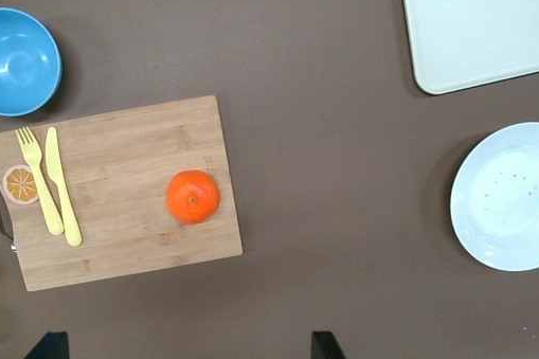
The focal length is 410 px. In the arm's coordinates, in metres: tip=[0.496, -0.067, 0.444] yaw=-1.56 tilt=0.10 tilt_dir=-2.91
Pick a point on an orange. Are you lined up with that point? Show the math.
Orange: at (194, 196)
Where the gripper would land: (202, 177)
Gap right in the image ≈ -0.011 m
Gap up in the image ≈ -0.023 m
Image right, in the arm's axes = (cos(yaw), sin(yaw)) = (cos(-1.56), sin(-1.56)) = (0.011, -1.000)
Image up, in the arm's axes = (-sin(yaw), cos(yaw)) = (1.000, 0.011)
Move = gap right × image right + gap up × image up = -0.011 × (0.011, -1.000) + (-0.023) × (1.000, 0.011) = (-0.023, 0.011) m
Goal = tip + move = (0.496, -0.067) + (-0.023, 0.011) = (0.473, -0.056) m
Distance to move = √((-0.023)² + 0.011²) = 0.025 m
Lined up (within 0.02 m)? 0.025 ≥ 0.02, so no
